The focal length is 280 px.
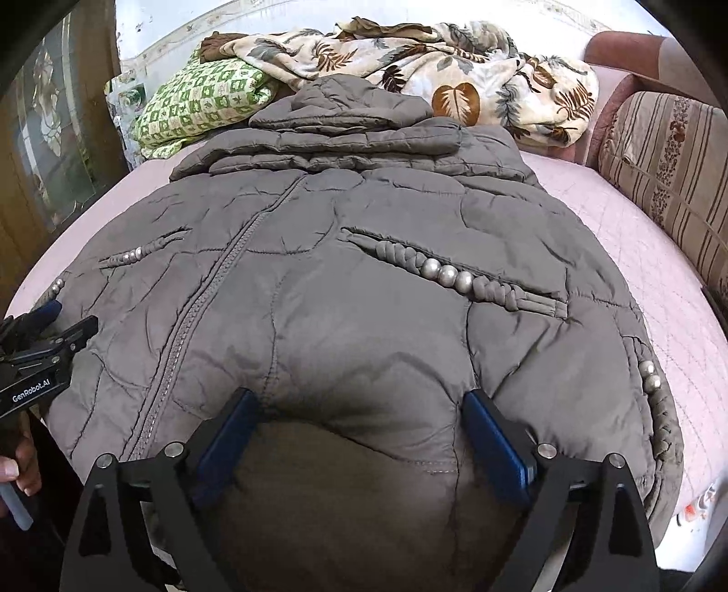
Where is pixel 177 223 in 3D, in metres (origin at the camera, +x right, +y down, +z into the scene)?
(-0.157, -0.077, 0.194)

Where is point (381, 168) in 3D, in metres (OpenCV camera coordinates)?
(0.021, -0.140, 0.245)

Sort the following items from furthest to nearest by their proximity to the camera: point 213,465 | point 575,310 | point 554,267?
point 554,267
point 575,310
point 213,465

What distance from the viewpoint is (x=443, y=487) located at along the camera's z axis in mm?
80

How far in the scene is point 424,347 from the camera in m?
0.108

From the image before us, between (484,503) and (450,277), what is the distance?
10.2cm

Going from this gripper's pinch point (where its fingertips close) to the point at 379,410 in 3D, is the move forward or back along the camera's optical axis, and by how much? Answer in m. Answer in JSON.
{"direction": "back", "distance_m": 0.035}

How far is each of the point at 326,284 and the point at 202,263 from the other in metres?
0.085

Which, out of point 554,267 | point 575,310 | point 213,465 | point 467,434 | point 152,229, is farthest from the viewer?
point 152,229

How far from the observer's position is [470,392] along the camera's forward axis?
0.316 feet

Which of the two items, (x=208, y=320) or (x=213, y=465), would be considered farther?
(x=208, y=320)

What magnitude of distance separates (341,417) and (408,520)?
4.4cm

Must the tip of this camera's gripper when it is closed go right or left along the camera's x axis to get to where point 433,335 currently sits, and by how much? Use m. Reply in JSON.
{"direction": "right", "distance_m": 0.030}

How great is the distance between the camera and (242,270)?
0.144 metres

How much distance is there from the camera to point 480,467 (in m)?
0.083

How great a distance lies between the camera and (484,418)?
0.082 m

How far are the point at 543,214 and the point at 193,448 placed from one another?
0.806 ft

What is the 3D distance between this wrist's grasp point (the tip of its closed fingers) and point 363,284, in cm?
5.0

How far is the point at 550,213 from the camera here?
0.173m

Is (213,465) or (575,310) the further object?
(575,310)

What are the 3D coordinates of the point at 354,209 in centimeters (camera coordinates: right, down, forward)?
(-0.3, -7.2, 18.3)

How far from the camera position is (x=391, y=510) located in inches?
2.94

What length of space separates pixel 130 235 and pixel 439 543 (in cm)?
33.4

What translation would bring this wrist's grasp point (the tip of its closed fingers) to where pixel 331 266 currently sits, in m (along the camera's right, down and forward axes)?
(-0.015, -0.061, 0.012)

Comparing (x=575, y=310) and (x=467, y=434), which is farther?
(x=575, y=310)

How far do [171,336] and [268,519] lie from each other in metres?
0.097

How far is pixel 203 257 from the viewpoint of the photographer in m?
0.155
